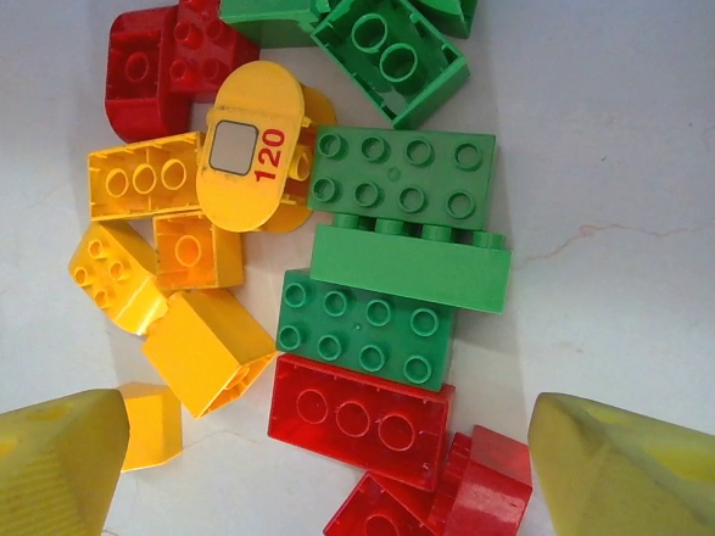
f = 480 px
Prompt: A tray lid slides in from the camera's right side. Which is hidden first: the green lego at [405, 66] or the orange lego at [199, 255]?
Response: the green lego

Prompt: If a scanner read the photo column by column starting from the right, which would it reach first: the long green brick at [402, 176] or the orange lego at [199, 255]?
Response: the long green brick

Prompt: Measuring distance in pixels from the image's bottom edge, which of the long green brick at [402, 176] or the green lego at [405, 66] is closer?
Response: the long green brick

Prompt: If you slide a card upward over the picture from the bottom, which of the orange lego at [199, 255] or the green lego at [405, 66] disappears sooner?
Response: the orange lego

